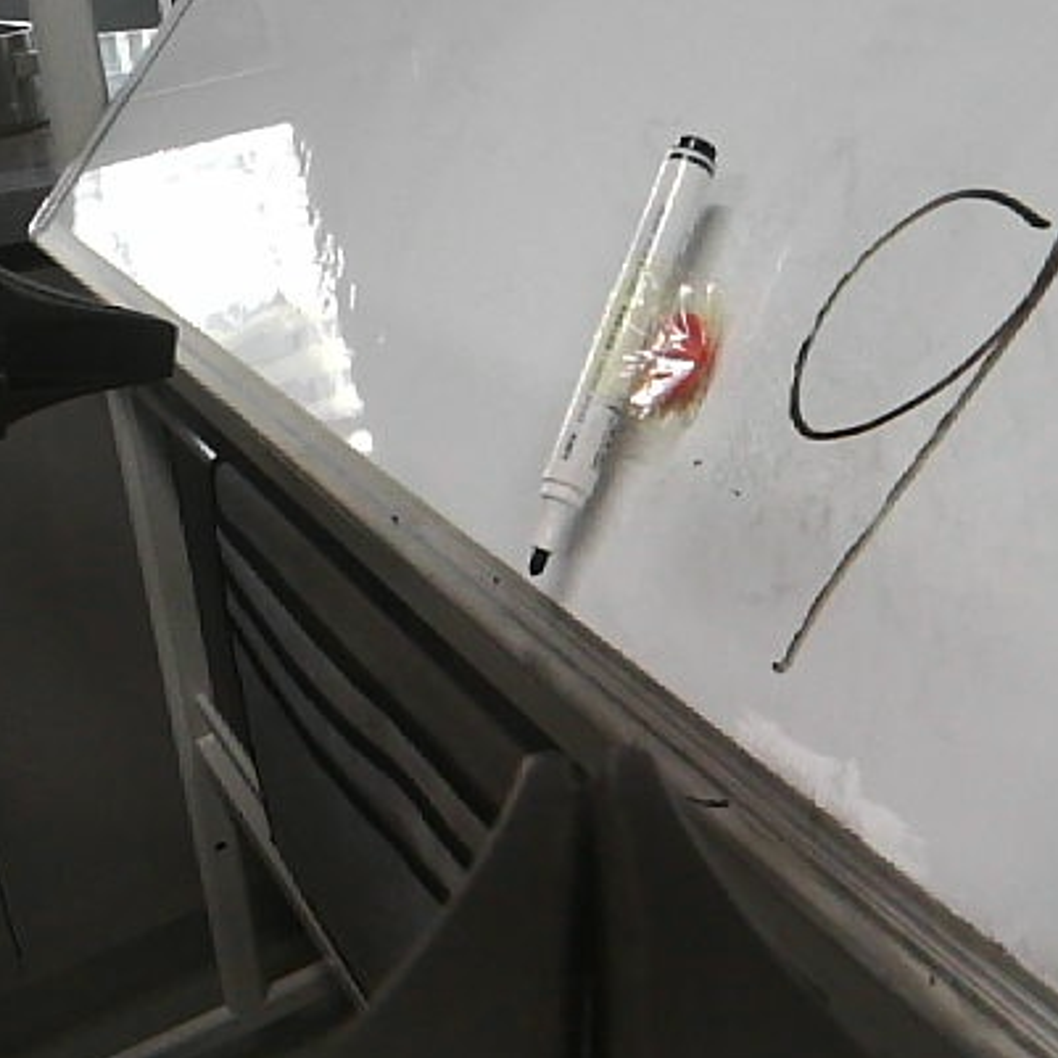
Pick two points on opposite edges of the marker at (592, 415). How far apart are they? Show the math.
Physical size: about 13.4 cm
Endpoints: (531, 569), (702, 141)
Size in the image = sqrt((702 - 531)^2 + (569 - 141)^2) = 461 px
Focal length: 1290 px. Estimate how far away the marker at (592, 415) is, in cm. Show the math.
Distance = focal length * physical size / size in the image = 1290 * 13.4 / 461 = 37.5 cm
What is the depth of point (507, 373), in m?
0.434
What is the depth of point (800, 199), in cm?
37.3
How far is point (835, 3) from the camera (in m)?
0.400
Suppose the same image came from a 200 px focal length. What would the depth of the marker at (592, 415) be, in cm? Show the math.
Distance = focal length * physical size / size in the image = 200 * 13.4 / 461 = 5.8 cm
